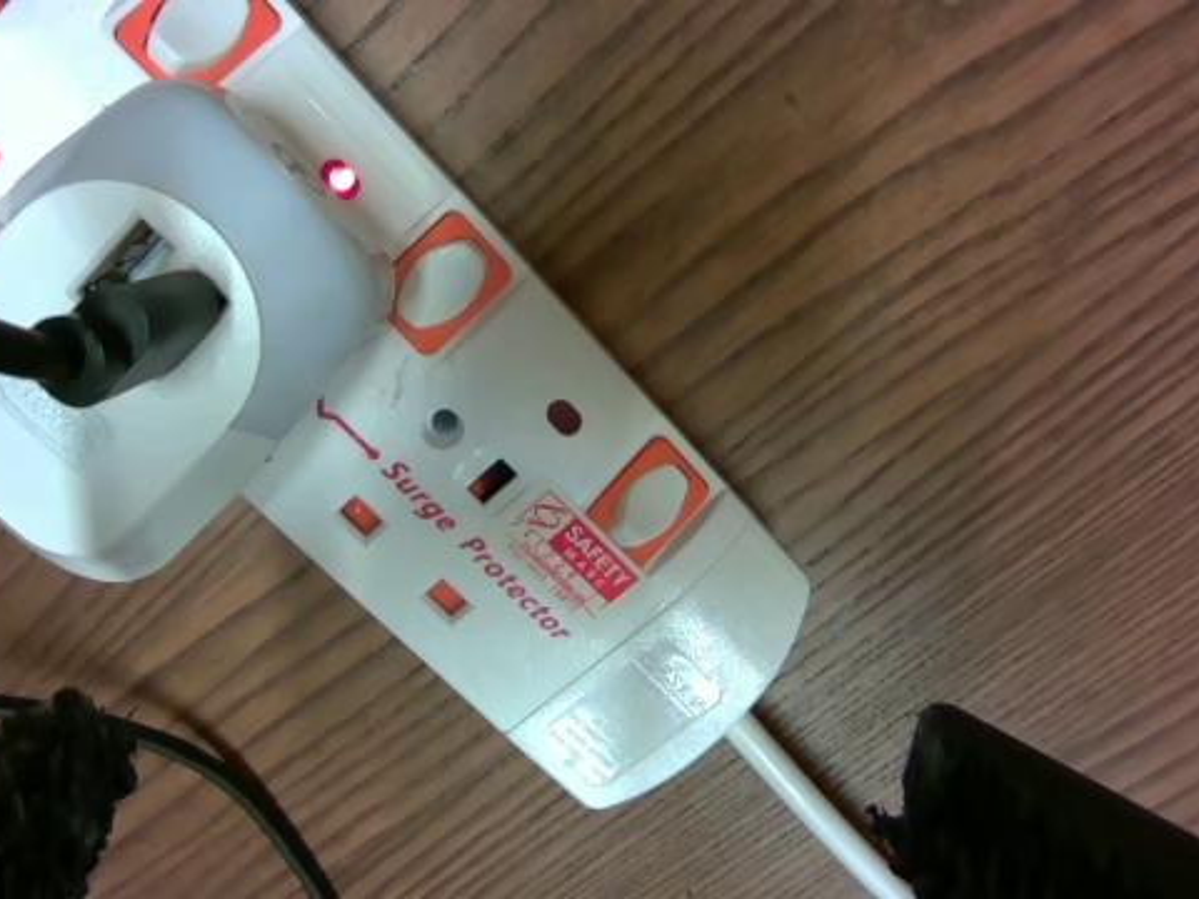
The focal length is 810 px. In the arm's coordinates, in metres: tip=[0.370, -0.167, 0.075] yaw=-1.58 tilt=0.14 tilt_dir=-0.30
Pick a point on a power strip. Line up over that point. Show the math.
Power strip: pixel (488, 485)
Where the gripper would land: (506, 547)
Gap right in the picture ~ -0.003 m
Gap up in the picture ~ 0.012 m
Picture right, in the arm's axes = (cos(yaw), sin(yaw)) = (cos(-1.58), sin(-1.58)) = (-0.009, -1.000)
Picture up, in the arm's axes = (-sin(yaw), cos(yaw)) = (1.000, -0.009)
Move = gap right * picture right + gap up * picture up = -0.003 * (-0.009, -1.000) + 0.012 * (1.000, -0.009) = (0.012, 0.003) m
New position = tip + move = (0.370, -0.167) + (0.012, 0.003) = (0.382, -0.164) m
Distance to move = sqrt(0.012**2 + 0.003**2) = 0.012 m
Already lined up (within 0.02 m)? 0.012 < 0.02, so yes
